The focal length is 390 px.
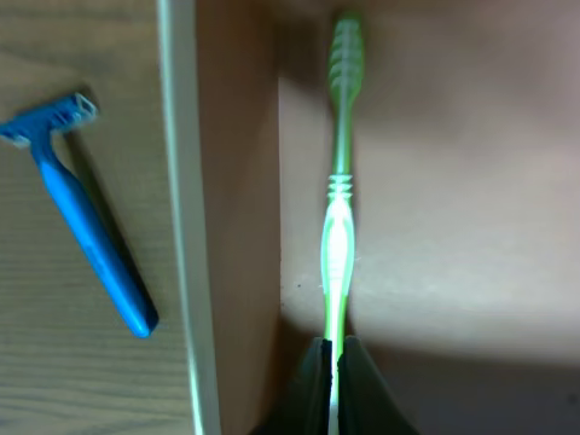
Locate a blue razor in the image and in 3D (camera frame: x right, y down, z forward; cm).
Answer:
(80, 218), at (-9.1, 0.0, 17.9)

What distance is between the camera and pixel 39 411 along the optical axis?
24.1 cm

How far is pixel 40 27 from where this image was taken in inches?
6.82

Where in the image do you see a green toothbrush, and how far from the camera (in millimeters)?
(341, 181), 162 millimeters

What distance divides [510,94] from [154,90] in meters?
0.145

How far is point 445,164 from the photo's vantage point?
6.10 inches

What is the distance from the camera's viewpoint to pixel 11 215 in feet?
0.669

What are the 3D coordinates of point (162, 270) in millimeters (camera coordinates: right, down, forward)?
(-61, 25, 196)

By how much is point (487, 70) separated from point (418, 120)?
0.101 feet

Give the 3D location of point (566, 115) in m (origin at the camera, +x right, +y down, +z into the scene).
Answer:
(0.106, -0.039, 0.140)

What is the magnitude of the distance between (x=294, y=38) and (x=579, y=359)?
0.189 meters

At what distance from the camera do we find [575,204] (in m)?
0.149

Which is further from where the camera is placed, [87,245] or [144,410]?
[144,410]

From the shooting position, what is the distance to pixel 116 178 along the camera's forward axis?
187 millimetres

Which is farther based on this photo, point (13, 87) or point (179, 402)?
point (179, 402)

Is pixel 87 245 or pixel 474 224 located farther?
pixel 87 245

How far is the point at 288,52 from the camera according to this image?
0.508 ft

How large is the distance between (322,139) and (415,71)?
45 mm

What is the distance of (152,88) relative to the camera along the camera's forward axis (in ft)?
0.562
